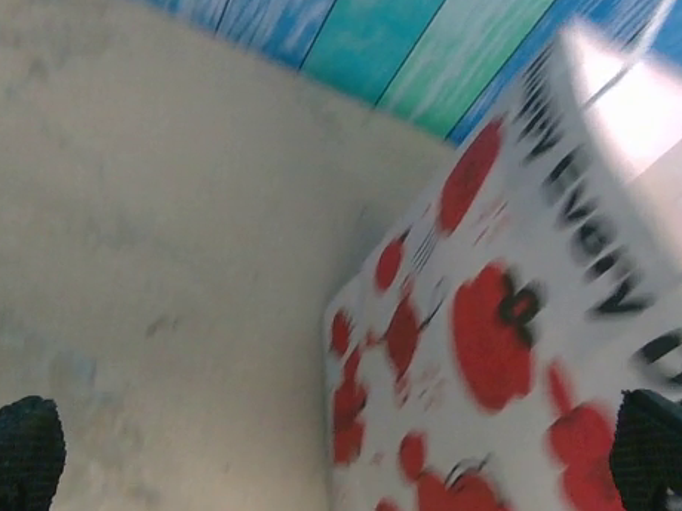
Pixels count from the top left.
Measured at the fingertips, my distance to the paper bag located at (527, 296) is 15.0 centimeters.
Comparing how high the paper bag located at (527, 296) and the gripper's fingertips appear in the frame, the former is higher.
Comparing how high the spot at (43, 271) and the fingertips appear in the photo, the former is higher.
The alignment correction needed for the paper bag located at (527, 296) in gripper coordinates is 7.4 centimeters to the right and 5.5 centimeters down.
